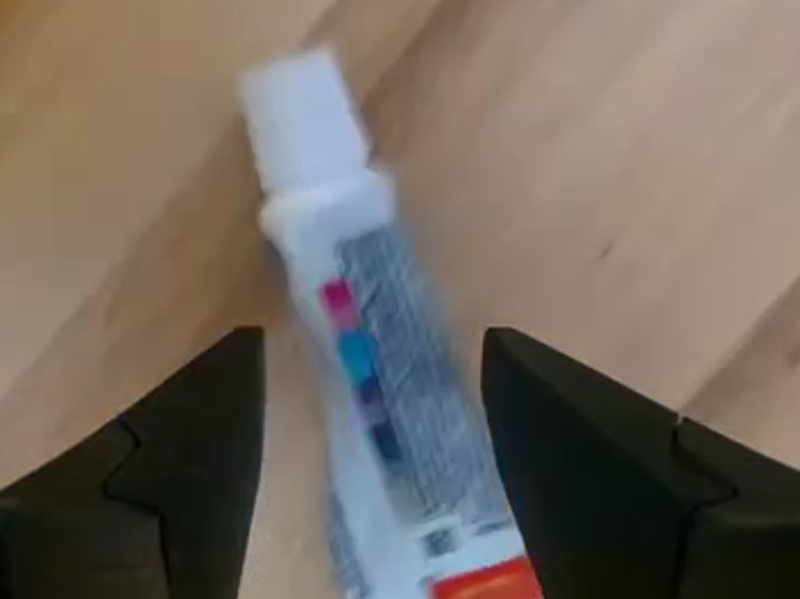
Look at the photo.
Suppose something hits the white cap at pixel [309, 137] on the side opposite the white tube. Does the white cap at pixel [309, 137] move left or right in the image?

right

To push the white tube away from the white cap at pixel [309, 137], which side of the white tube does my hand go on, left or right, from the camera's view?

left

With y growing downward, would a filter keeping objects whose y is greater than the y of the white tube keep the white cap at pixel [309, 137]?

no

